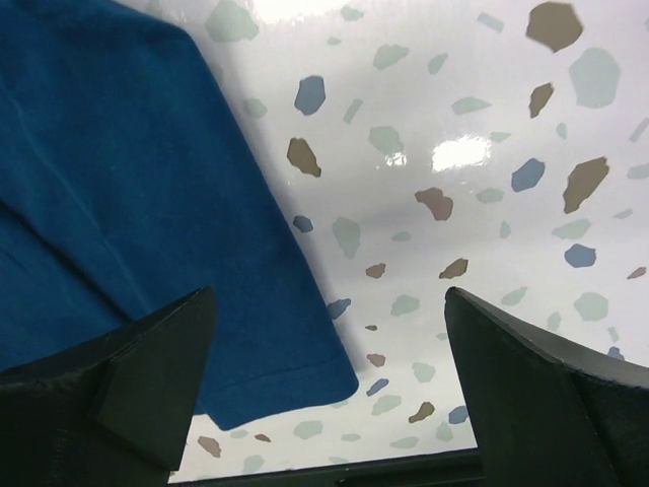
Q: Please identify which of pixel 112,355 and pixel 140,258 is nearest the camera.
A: Pixel 112,355 is the nearer one.
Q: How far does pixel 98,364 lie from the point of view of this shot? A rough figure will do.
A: About 8 cm from the camera.
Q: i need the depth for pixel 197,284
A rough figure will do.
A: Pixel 197,284 sits about 20 cm away.
